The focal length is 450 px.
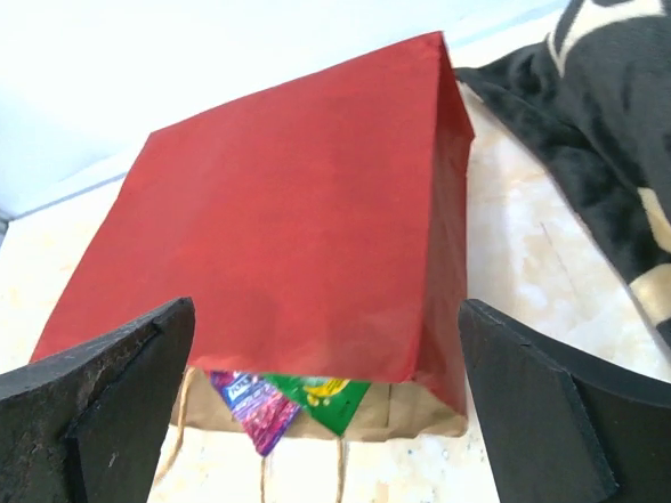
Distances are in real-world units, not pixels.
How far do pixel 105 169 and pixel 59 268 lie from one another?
0.17m

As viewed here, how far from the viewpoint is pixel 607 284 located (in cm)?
31.6

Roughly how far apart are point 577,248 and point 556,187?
0.06 meters

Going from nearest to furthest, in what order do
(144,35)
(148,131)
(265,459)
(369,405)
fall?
(369,405) → (265,459) → (144,35) → (148,131)

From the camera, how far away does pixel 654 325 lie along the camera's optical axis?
0.925ft

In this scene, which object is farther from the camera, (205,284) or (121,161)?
(121,161)

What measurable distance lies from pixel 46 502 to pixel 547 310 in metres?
0.32

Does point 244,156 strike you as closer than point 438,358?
No

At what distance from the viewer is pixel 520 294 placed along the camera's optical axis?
1.114 feet

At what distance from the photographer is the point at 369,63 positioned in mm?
352

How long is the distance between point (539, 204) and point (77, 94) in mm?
588

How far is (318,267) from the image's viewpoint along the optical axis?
0.27m

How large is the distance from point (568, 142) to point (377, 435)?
275mm

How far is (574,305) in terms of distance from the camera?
0.32m

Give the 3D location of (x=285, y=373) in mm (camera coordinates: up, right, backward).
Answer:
(-65, -26, -238)

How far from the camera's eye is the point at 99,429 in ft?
0.30

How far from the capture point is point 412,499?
0.31m

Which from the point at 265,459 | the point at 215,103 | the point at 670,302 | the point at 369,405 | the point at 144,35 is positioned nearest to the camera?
the point at 670,302

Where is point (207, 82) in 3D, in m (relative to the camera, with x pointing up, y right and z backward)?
(0.218, -0.166, -0.574)

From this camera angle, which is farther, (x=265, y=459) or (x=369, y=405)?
(x=265, y=459)

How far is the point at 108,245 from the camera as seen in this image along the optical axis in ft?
1.25

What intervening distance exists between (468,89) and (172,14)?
33.5 cm

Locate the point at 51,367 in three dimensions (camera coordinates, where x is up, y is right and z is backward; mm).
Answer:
(-23, -57, -89)
